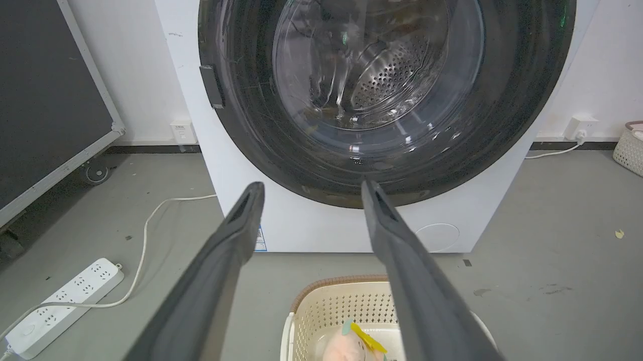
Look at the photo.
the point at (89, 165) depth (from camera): 92.2 centimetres
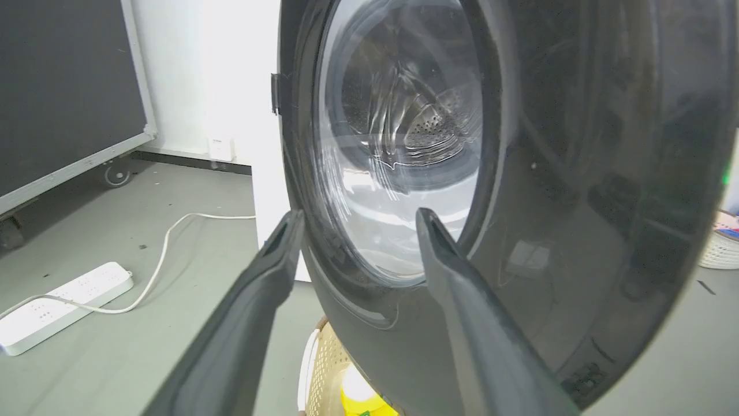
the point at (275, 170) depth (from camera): 53.9 centimetres
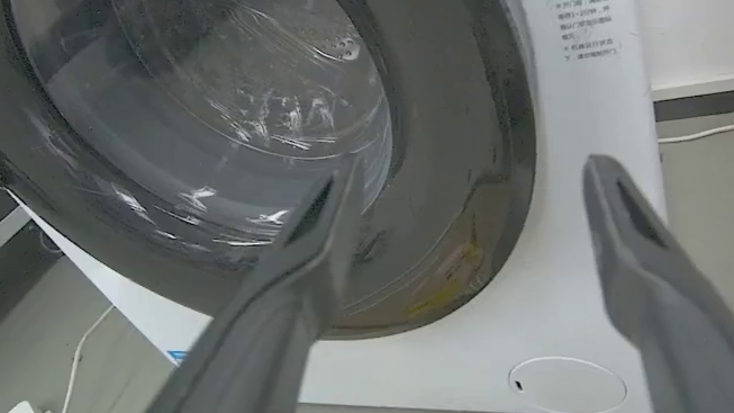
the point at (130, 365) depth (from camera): 99.9 centimetres
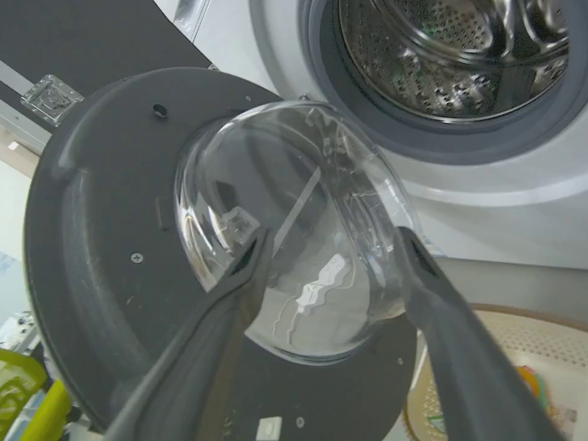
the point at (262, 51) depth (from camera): 44.0 centimetres
